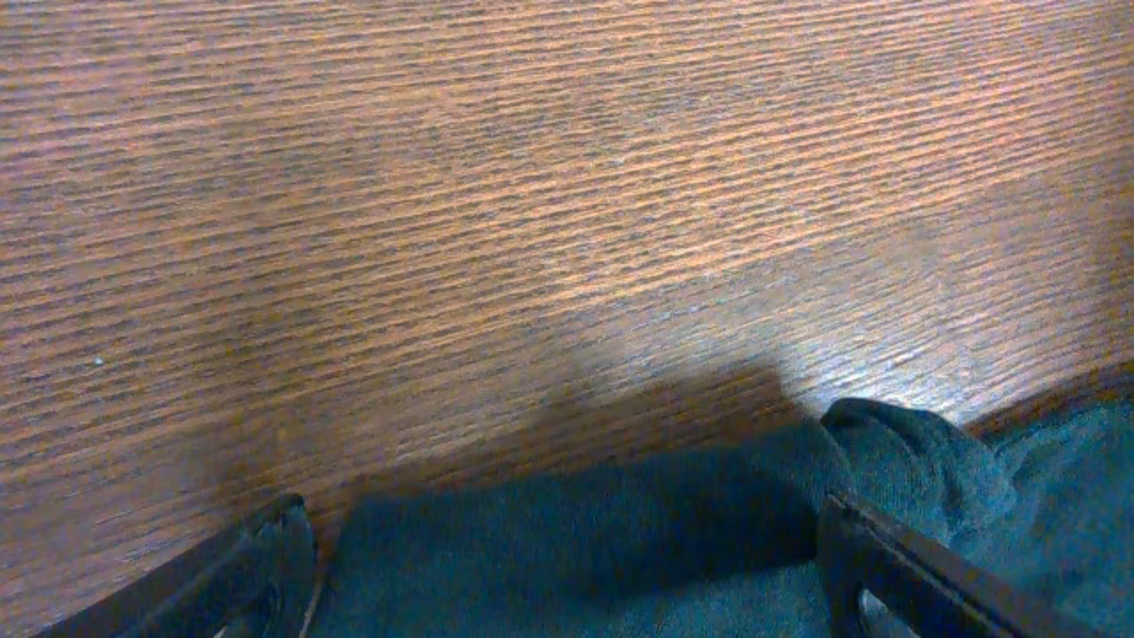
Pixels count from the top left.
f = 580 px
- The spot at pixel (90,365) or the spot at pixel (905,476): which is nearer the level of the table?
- the spot at pixel (90,365)
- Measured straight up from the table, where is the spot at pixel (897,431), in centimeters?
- 2.2 centimetres
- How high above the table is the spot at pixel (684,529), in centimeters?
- 1.8 centimetres
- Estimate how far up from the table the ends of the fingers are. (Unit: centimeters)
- 1.8 centimetres
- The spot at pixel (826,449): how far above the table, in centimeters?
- 2.3 centimetres
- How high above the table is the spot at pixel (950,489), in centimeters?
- 2.4 centimetres
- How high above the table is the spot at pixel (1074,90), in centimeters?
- 0.0 centimetres
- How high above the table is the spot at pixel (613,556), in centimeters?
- 1.6 centimetres
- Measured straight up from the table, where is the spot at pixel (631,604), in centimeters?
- 1.6 centimetres
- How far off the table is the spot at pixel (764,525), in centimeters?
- 2.1 centimetres
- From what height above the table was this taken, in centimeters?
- 11.2 centimetres
